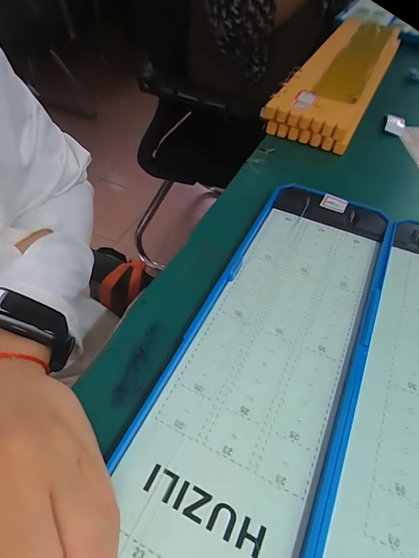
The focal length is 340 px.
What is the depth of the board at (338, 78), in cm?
38.6
